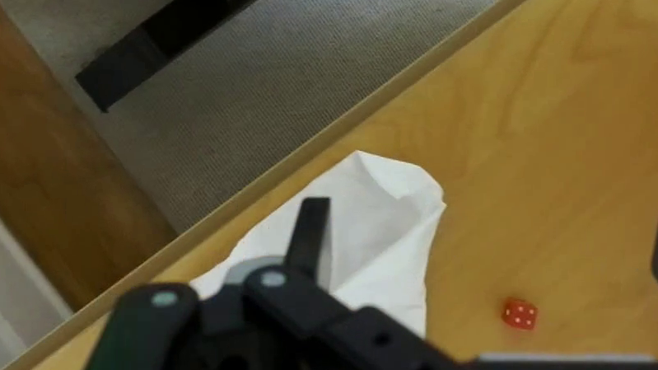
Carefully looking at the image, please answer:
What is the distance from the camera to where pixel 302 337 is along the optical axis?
0.097 meters

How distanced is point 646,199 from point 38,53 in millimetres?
1076

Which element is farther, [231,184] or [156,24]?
[231,184]

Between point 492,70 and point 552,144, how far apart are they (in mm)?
61

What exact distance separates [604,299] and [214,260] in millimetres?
249

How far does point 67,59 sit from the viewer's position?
113.6 centimetres

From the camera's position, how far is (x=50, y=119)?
113.3 centimetres

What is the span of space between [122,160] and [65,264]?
8.32 inches

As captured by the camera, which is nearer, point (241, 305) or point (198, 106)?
point (241, 305)

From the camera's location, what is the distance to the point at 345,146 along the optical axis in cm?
36.9

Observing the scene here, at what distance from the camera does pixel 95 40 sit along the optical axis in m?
1.134

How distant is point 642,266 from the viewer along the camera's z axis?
1.261 ft

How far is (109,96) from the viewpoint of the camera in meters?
1.017

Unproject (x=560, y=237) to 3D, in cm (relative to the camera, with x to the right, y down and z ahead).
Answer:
(14.9, 3.4, 38.0)

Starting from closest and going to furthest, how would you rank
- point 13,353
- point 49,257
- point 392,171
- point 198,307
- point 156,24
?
1. point 198,307
2. point 392,171
3. point 13,353
4. point 156,24
5. point 49,257

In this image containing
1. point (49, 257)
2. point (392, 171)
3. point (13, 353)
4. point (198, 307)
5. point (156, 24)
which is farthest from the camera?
point (49, 257)

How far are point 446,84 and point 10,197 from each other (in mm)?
998

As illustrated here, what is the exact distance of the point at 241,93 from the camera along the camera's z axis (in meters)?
1.142

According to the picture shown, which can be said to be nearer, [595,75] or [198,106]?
[595,75]

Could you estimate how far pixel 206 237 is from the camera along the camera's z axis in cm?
37.2

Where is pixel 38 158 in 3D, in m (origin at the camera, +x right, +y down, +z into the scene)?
(-0.520, -0.049, 1.135)

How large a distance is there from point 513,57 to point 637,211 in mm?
130

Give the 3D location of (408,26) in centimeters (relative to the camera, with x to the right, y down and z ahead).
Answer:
(15.5, -30.7, 114.9)
